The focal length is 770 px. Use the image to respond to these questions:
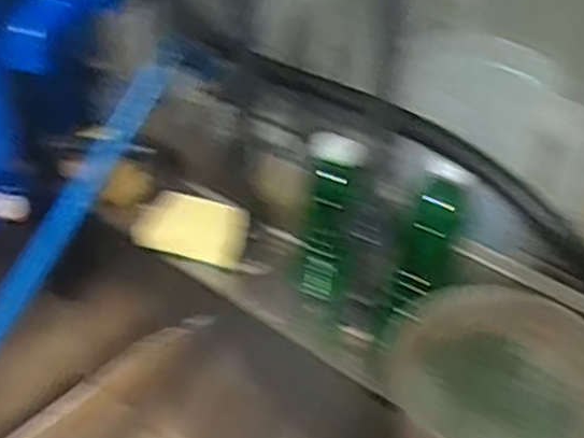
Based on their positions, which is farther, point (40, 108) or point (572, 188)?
point (40, 108)

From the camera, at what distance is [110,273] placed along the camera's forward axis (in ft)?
4.085

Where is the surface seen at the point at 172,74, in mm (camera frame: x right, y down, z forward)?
(-135, -164, 876)

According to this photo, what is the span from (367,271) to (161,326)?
2.379ft

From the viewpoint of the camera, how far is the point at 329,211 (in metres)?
0.769

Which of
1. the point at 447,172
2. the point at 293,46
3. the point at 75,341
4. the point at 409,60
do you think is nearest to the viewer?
the point at 447,172

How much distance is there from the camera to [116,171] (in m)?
0.924

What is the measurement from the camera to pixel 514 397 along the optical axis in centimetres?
62.4

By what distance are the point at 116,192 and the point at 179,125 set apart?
0.363 ft

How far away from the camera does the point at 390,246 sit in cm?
73.1

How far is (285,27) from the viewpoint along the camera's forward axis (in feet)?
3.006

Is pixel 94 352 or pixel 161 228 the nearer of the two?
pixel 161 228

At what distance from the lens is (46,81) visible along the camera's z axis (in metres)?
0.985

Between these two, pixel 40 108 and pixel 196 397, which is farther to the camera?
pixel 196 397

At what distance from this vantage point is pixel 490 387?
2.070 ft

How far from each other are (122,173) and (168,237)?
4.97 inches

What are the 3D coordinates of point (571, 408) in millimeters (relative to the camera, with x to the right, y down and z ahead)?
(227, 154, 613)

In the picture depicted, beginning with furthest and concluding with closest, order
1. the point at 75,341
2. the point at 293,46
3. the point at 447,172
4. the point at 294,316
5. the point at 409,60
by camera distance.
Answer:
1. the point at 75,341
2. the point at 293,46
3. the point at 294,316
4. the point at 409,60
5. the point at 447,172

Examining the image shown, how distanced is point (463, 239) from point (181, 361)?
84.9 cm

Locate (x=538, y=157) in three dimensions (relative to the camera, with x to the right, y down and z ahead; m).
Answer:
(0.229, -0.057, 0.701)

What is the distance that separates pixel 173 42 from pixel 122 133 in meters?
0.117

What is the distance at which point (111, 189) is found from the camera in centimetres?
94.0

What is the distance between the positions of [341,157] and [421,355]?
201 mm
